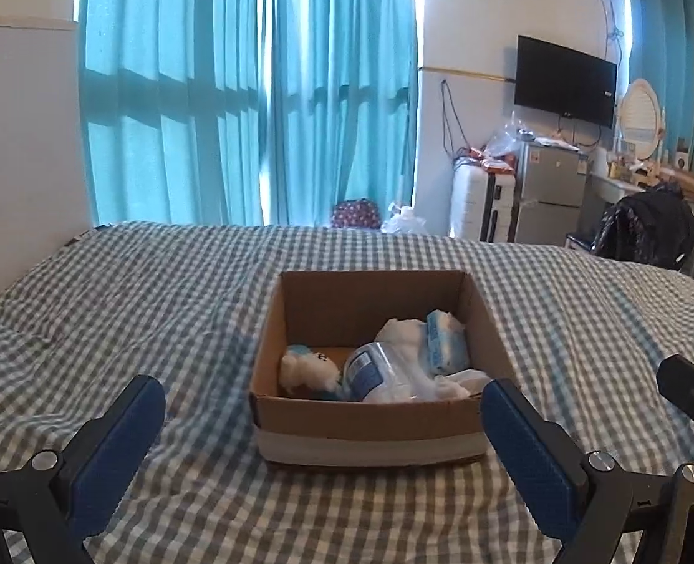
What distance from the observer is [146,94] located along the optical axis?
3.161 ft

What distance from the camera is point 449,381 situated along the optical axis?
33.3 centimetres

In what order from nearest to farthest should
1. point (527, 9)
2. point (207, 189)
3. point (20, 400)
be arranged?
point (20, 400), point (207, 189), point (527, 9)

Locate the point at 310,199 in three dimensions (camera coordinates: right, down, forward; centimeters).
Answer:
(-23.0, -52.7, 242.7)

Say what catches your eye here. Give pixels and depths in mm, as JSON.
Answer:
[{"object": "small white plush toy", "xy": [306, 372], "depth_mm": 381}, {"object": "grey-and-white checked blanket", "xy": [274, 548], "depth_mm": 252}, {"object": "cardboard box", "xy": [368, 423], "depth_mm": 280}, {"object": "blue label", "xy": [379, 378], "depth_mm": 326}, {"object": "blue-and-white packet", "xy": [444, 340], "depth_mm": 384}]

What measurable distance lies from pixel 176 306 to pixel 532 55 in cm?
225.5

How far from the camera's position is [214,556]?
22.9cm

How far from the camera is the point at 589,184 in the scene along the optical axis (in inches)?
76.56

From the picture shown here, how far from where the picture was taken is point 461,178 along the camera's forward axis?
1.940 metres

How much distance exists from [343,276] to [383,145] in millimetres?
2040

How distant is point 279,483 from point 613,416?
1.190 feet

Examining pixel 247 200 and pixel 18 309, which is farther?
pixel 247 200

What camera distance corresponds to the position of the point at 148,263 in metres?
0.613

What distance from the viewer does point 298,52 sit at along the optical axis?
1.999m

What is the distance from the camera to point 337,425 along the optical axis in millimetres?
282

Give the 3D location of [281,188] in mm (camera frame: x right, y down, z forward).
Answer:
(-409, -590, 2347)

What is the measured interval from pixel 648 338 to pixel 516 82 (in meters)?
1.942

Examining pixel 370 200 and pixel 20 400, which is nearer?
pixel 20 400
